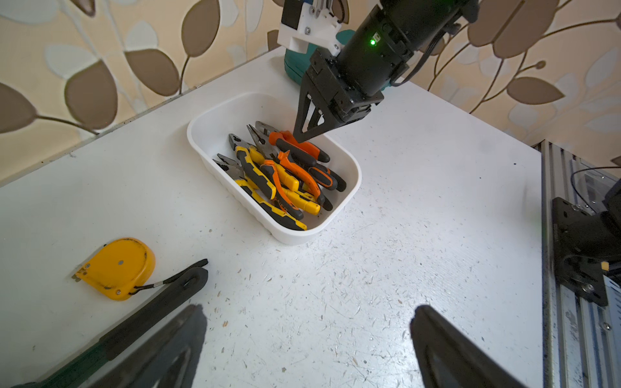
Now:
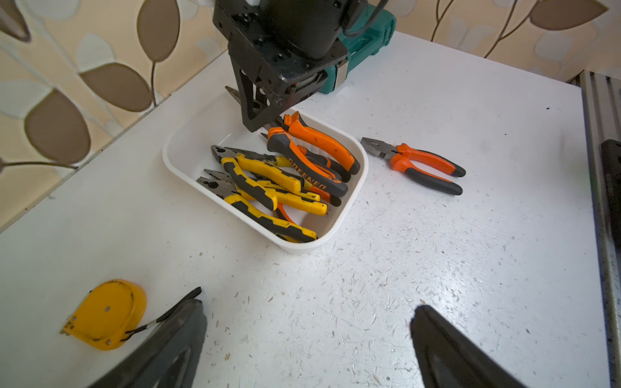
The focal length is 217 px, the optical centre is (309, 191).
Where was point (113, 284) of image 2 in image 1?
[128, 242]
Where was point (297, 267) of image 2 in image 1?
[295, 256]
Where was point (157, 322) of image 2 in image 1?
[163, 283]
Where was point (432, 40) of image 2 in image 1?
[428, 90]
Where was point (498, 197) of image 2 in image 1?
[469, 227]
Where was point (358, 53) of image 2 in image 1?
hidden
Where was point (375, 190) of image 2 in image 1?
[370, 203]
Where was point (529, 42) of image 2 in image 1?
[505, 109]
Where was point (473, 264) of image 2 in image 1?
[445, 277]
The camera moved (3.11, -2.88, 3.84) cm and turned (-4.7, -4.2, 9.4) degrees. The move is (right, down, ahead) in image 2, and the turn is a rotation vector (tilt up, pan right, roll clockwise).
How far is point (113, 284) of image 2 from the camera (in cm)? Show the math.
In image 1: (128, 242)
Lens distortion: small
Corrected for the turn = (128, 242) rotated by (4.7, 4.2, -9.4) degrees = (165, 247)
Parallax in x = 165 - 113 = 52 px
Pixels from centre = 165 - 309 = -144 px
Depth = (focal length · move right - pixels from centre · move ahead) / parallax = (217 · 3.11 - (-144) · 3.84) / 52 = (674.87 - (-552.96)) / 52 = 1227.83 / 52 = 23.6 cm
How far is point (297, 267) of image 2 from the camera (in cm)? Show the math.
In image 1: (295, 256)
Lens distortion: small
Corrected for the turn = (295, 256) rotated by (4.7, 4.2, -9.4) degrees = (320, 237)
Parallax in y = 237 - 267 = -30 px
Pixels from centre = 237 - 191 = 46 px
Depth = (focal length · move down - pixels from centre · move ahead) / parallax = (217 · (-2.88) - 46 · 3.84) / (-30) = (-624.96 - 176.64) / (-30) = -801.6 / (-30) = 26.7 cm
